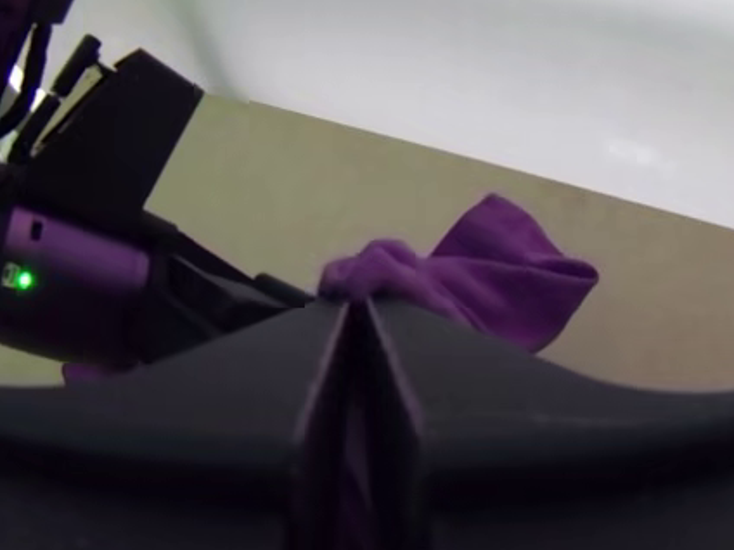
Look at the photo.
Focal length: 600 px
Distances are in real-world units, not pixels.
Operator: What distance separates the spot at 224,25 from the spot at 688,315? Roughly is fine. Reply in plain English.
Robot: The distance separating the spot at 224,25 and the spot at 688,315 is roughly 56 centimetres.
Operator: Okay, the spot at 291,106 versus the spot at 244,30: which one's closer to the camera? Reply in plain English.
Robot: Of the spot at 291,106 and the spot at 244,30, the shallower in depth is the spot at 244,30.
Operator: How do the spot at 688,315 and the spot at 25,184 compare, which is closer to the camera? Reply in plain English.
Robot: In this photo, of the spot at 688,315 and the spot at 25,184, the one closer to the camera is the spot at 25,184.
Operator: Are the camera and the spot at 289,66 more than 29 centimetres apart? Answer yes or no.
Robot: yes
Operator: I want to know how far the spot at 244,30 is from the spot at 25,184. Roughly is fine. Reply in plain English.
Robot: Going straight from the spot at 244,30 to the spot at 25,184 covers 53 centimetres.
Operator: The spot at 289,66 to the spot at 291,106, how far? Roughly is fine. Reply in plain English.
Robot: A string stretched from the spot at 289,66 to the spot at 291,106 would measure 7 centimetres.
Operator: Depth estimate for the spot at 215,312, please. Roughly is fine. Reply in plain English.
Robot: The estimated depth of the spot at 215,312 from the camera is 17 centimetres.
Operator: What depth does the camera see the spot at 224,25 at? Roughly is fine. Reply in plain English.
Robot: The z-distance from the camera to the spot at 224,25 is 63 centimetres.
